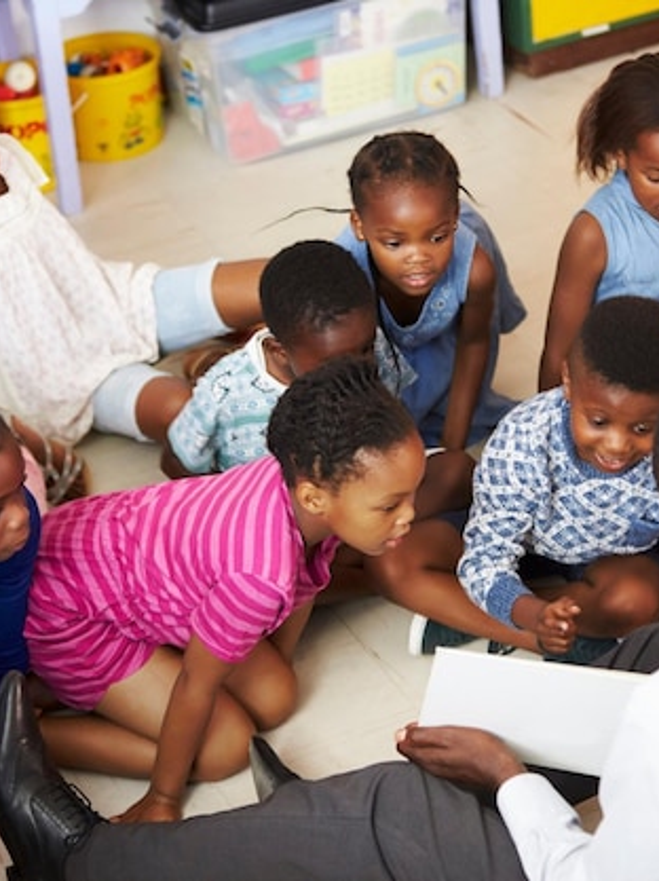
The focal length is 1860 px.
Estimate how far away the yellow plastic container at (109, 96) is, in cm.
387.9
